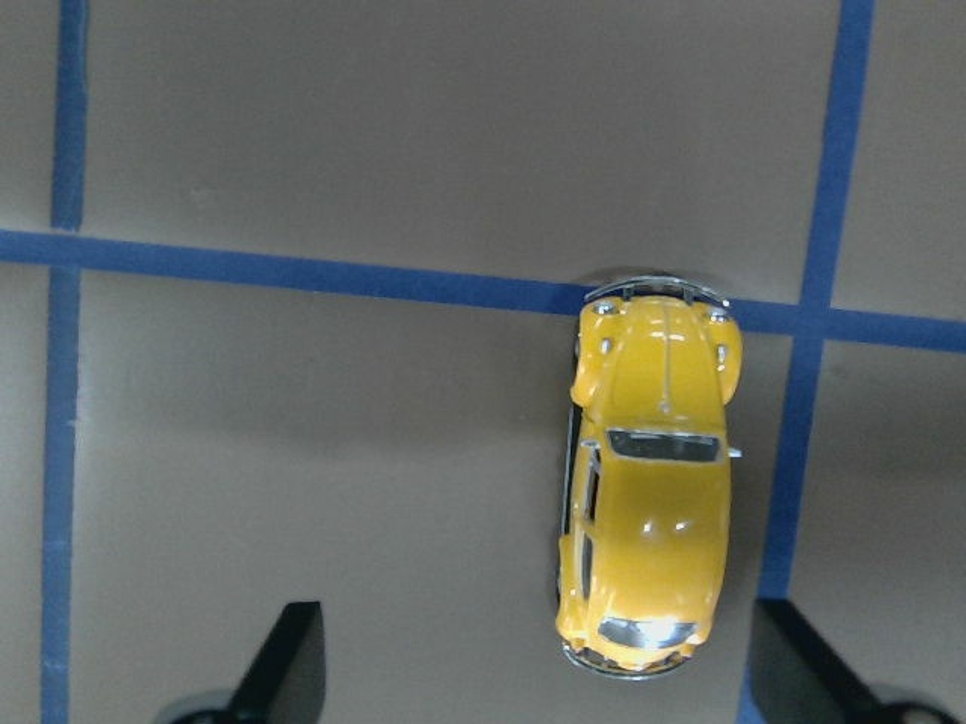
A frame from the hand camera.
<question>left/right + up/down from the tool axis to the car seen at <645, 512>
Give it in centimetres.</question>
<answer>3.0 cm to the right and 1.5 cm up.</answer>
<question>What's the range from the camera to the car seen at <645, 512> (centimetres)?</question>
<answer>18.9 cm.</answer>
